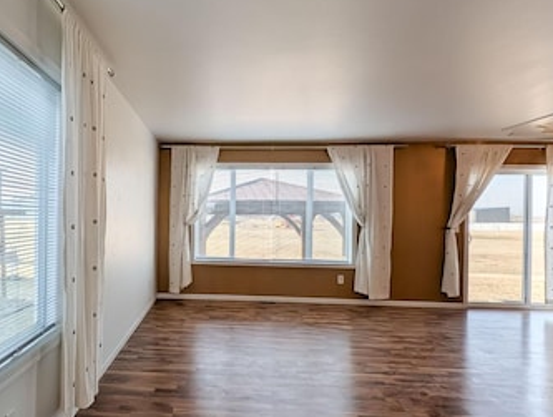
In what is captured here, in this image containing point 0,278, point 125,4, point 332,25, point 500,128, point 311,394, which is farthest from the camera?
point 500,128

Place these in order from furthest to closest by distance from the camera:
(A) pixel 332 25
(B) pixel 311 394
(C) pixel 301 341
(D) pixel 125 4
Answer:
(C) pixel 301 341 → (B) pixel 311 394 → (A) pixel 332 25 → (D) pixel 125 4

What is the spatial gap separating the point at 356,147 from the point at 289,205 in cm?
118

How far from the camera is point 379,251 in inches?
240

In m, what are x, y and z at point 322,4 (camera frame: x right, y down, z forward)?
(0.19, -1.00, 2.17)

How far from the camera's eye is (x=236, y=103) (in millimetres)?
3913

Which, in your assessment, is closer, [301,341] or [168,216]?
[301,341]

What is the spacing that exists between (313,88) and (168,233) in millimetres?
3145

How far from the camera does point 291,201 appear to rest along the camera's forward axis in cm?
620

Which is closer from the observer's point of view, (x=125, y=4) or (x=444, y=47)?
(x=125, y=4)

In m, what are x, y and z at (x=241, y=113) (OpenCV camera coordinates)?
(-0.40, -0.96, 4.31)

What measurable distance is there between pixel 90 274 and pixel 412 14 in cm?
219

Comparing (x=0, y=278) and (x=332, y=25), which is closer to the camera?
(x=0, y=278)

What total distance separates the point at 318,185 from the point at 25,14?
16.1 feet

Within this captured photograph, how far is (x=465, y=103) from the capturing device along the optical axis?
14.0 feet

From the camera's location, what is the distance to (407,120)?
16.2 ft

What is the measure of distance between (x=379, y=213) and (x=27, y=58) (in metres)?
5.08

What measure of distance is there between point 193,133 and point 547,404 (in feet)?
13.7

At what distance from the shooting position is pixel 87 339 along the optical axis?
84.3 inches

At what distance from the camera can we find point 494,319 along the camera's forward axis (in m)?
5.70

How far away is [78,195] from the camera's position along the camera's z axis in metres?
2.00

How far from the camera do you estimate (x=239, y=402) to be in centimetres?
275

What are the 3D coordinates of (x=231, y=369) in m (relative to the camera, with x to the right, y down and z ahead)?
(-0.39, 1.29, 3.34)
